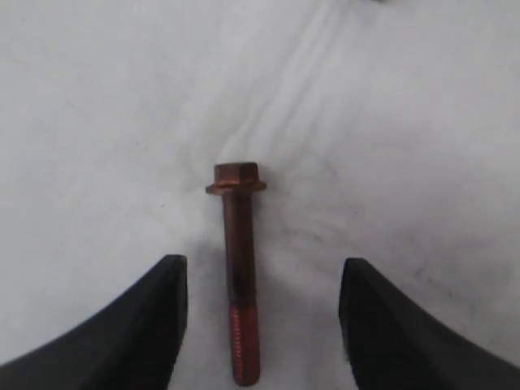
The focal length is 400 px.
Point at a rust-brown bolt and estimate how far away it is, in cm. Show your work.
Pixel: (241, 280)
Edges: (230, 357), (236, 162)
Apparent size = √((236 - 230)² + (357 - 162)²) = 195 px
Actual size ≈ 6.6 cm
Depth = focal length · actual size / apparent size = 400 · 6.6 / 195 = 13.5 cm
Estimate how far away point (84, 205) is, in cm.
14.1
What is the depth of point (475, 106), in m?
0.14
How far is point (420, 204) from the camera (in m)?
0.14
